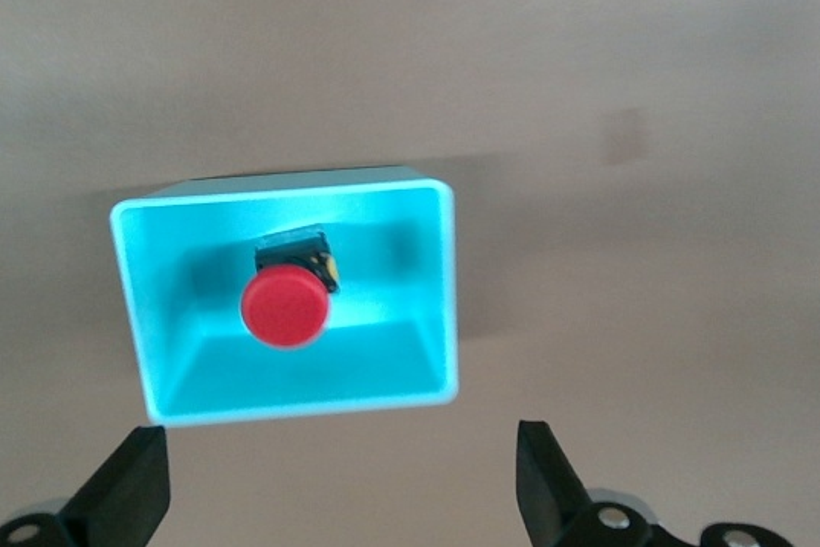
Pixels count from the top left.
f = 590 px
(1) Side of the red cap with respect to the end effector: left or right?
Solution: Left
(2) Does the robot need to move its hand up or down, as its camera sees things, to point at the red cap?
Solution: Up
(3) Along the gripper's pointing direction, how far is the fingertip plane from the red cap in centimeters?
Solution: 9.1 centimetres
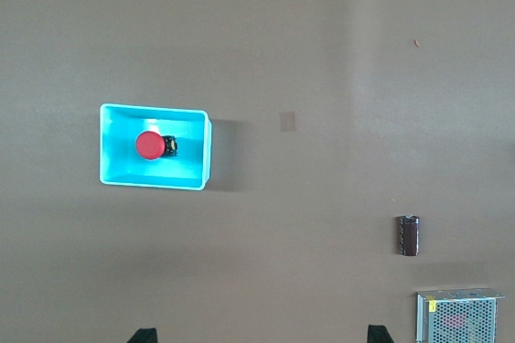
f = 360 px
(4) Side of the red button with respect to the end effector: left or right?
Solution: Left
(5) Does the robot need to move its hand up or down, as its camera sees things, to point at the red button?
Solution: Up
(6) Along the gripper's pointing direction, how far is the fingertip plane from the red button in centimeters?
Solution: 31.7 centimetres
